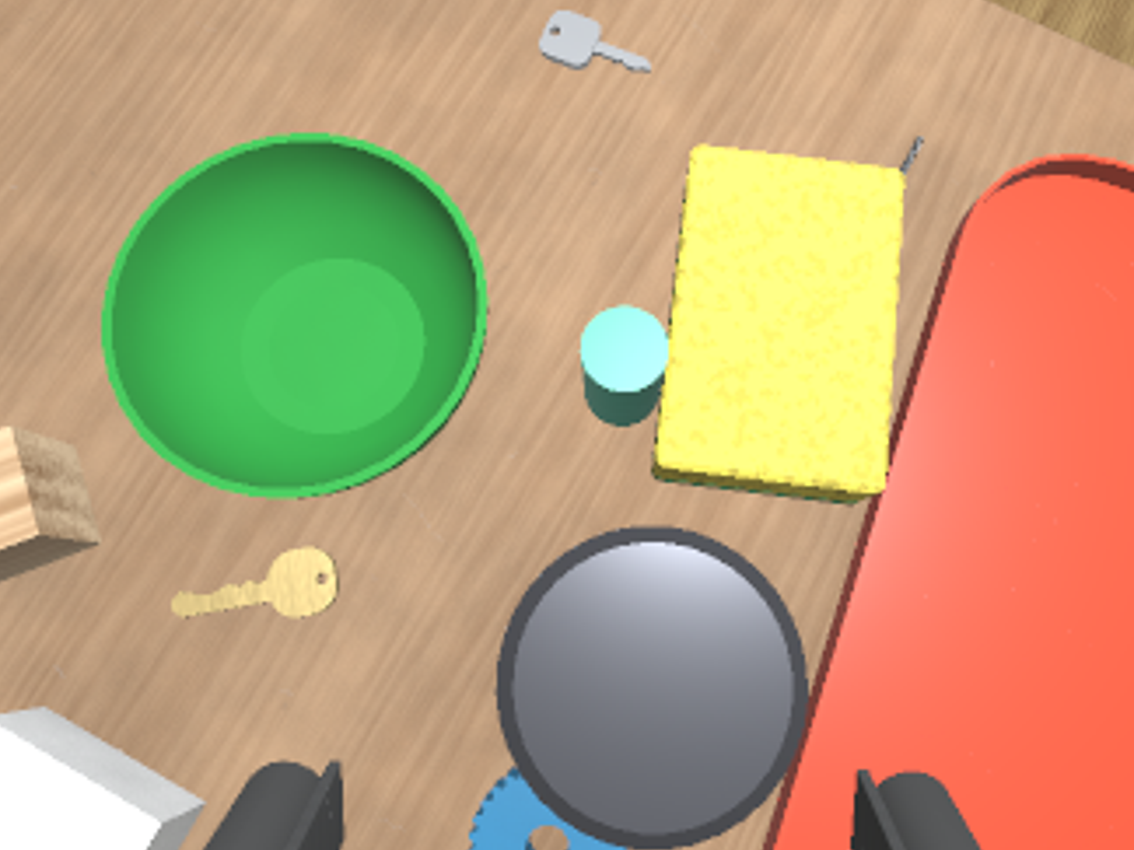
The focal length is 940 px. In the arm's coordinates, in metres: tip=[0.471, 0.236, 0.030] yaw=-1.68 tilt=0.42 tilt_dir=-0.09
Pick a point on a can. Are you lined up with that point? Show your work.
Can: pixel (652, 687)
Going straight down, the gripper lands at: (603, 724)
Error right in the picture ~ 0.010 m
Error up in the picture ~ 0.007 m
Picture right, in the arm's axes = (cos(yaw), sin(yaw)) = (cos(-1.68), sin(-1.68)) = (-0.109, -0.994)
Picture up, in the arm's axes = (-sin(yaw), cos(yaw)) = (0.994, -0.109)
Move = error right * picture right + error up * picture up = 0.010 * (-0.109, -0.994) + 0.007 * (0.994, -0.109) = (0.006, -0.011) m
Target = tip + move = (0.471, 0.236) + (0.006, -0.011) = (0.477, 0.225) m
Length of the move = sqrt(0.006**2 + (-0.011)**2) = 0.013 m
Lined up (within 0.02 m)? 0.013 < 0.02, so yes
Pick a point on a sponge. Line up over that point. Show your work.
Sponge: pixel (782, 327)
Going straight down, the gripper lands at: (603, 724)
Error right in the picture ~ 0.055 m
Error up in the picture ~ 0.114 m
Picture right, in the arm's axes = (cos(yaw), sin(yaw)) = (cos(-1.68), sin(-1.68)) = (-0.109, -0.994)
Picture up, in the arm's axes = (-sin(yaw), cos(yaw)) = (0.994, -0.109)
Move = error right * picture right + error up * picture up = 0.055 * (-0.109, -0.994) + 0.114 * (0.994, -0.109) = (0.107, -0.067) m
Target = tip + move = (0.471, 0.236) + (0.107, -0.067) = (0.578, 0.169) m
Length of the move = sqrt(0.107**2 + (-0.067)**2) = 0.126 m
Lined up before moving (within 0.02 m)? 0.126 >= 0.02, so no
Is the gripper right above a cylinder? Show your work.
Cylinder: pixel (624, 365)
Going straight down, the gripper lands at: (603, 724)
Error right in the picture ~ 0.004 m
Error up in the picture ~ 0.095 m
Picture right, in the arm's axes = (cos(yaw), sin(yaw)) = (cos(-1.68), sin(-1.68)) = (-0.109, -0.994)
Picture up, in the arm's axes = (-sin(yaw), cos(yaw)) = (0.994, -0.109)
Move = error right * picture right + error up * picture up = 0.004 * (-0.109, -0.994) + 0.095 * (0.994, -0.109) = (0.094, -0.014) m
Target = tip + move = (0.471, 0.236) + (0.094, -0.014) = (0.565, 0.222) m
Length of the move = sqrt(0.094**2 + (-0.014)**2) = 0.095 m
Lined up (within 0.02 m)? 0.095 >= 0.02, so no
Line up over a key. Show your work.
Key: pixel (281, 589)
Going straight down, the gripper lands at: (603, 724)
Error right in the picture ~ -0.109 m
Error up in the picture ~ 0.028 m
Picture right, in the arm's axes = (cos(yaw), sin(yaw)) = (cos(-1.68), sin(-1.68)) = (-0.109, -0.994)
Picture up, in the arm's axes = (-sin(yaw), cos(yaw)) = (0.994, -0.109)
Move = error right * picture right + error up * picture up = -0.109 * (-0.109, -0.994) + 0.028 * (0.994, -0.109) = (0.040, 0.105) m
Target = tip + move = (0.471, 0.236) + (0.040, 0.105) = (0.511, 0.341) m
Length of the move = sqrt(0.040**2 + 0.105**2) = 0.112 m
Lined up before moving (within 0.02 m)? 0.112 >= 0.02, so no
